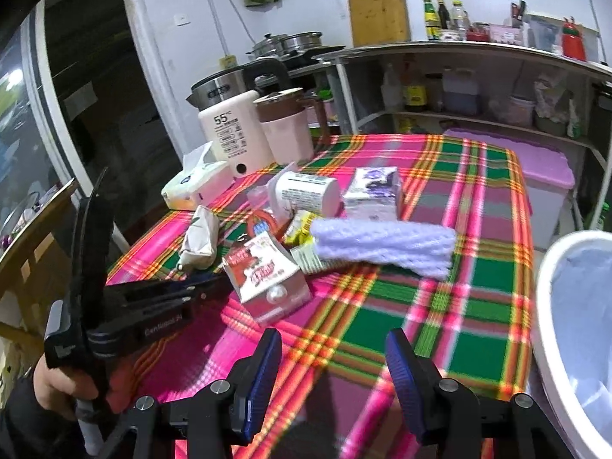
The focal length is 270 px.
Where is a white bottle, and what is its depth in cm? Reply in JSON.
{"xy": [392, 90], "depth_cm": 98.0}
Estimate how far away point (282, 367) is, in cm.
17.4
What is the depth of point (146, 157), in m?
2.156
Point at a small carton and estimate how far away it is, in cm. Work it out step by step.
Location: (269, 284)
Opposite edges: (237, 295), (293, 260)
Span in the image = √((293 - 237)² + (295 - 260)²) = 66 px
True span ≈ 4.9 cm
Distance = focal length · true span / span in the image = 270 · 4.9 / 66 = 20.0 cm
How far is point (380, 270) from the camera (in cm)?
21.9
